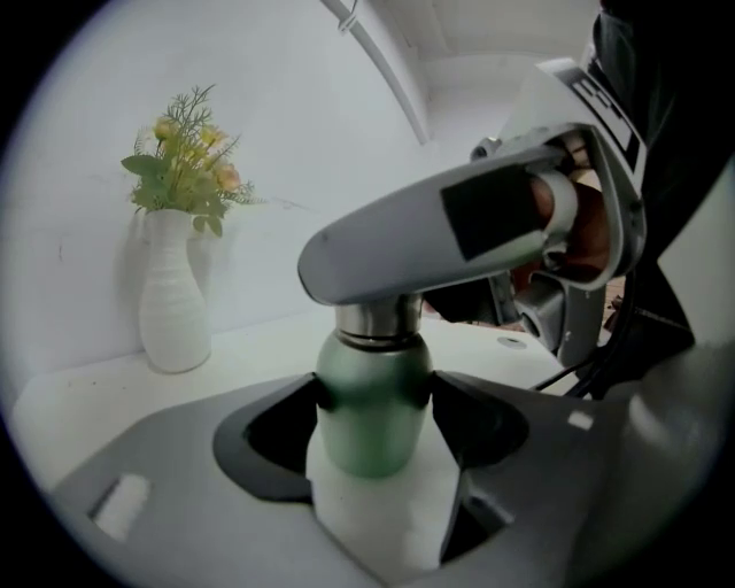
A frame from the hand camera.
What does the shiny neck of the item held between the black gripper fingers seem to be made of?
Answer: Silvery metal
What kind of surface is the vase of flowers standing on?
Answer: It is standing on a plain white tabletop.
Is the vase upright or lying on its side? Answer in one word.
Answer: Upright
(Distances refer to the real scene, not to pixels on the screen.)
Compute the norm of the vector from pixel x=271, y=199 to pixel x=293, y=198.
Answer: ~2.5 inches
